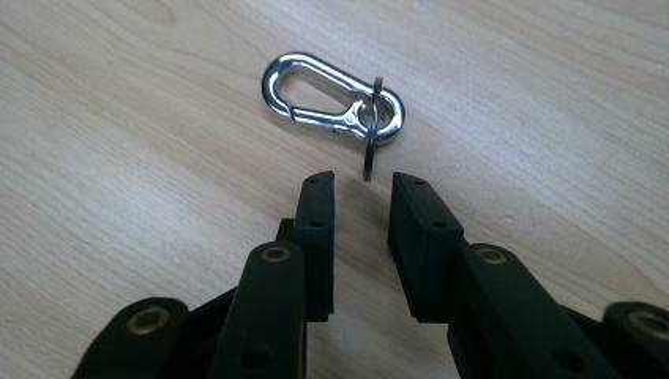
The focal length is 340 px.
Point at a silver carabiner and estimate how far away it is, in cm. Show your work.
Pixel: (344, 122)
Endpoints: (278, 58), (385, 139)
Span in the image = √((385 − 278)² + (139 − 58)²) = 134 px
Physical span ≈ 4.5 cm
Depth = focal length × physical span / span in the image = 340 × 4.5 / 134 = 11.4 cm
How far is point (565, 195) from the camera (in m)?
0.112
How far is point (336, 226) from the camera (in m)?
0.113
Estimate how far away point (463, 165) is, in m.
0.114
